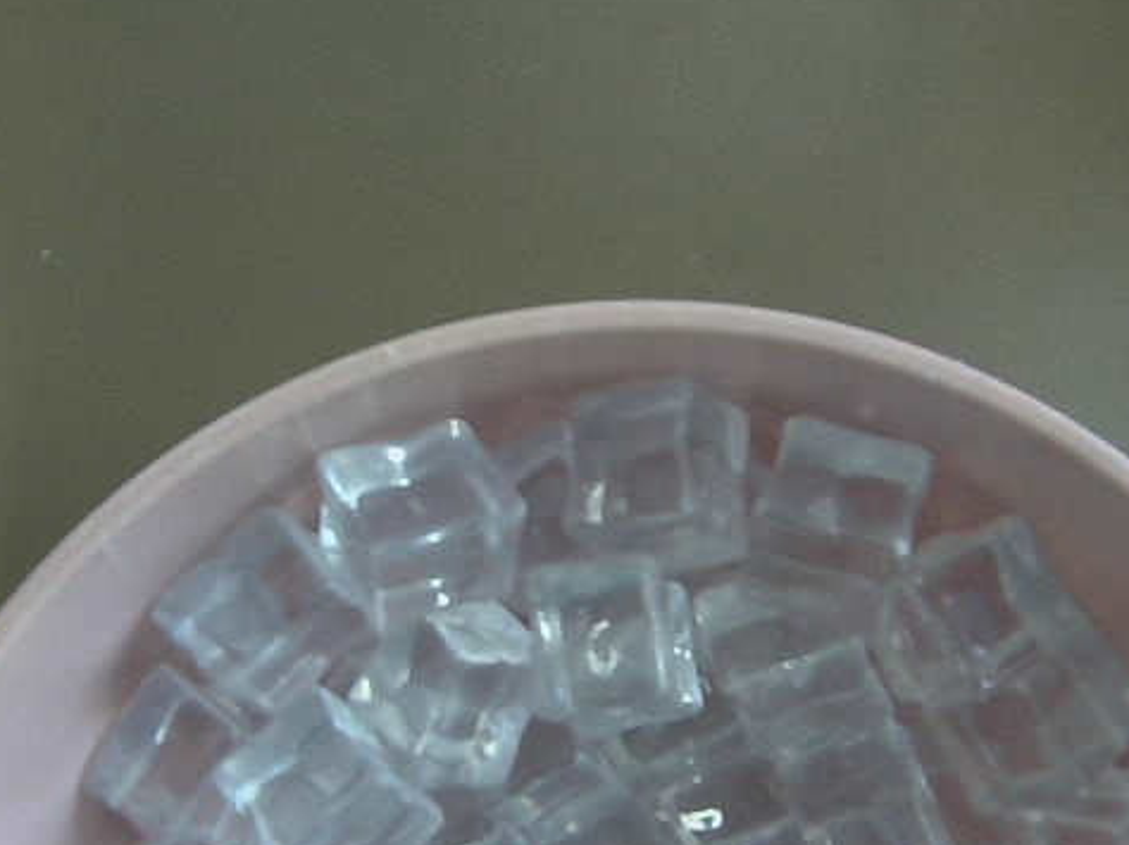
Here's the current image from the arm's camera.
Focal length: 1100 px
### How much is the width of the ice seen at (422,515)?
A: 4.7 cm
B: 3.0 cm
B

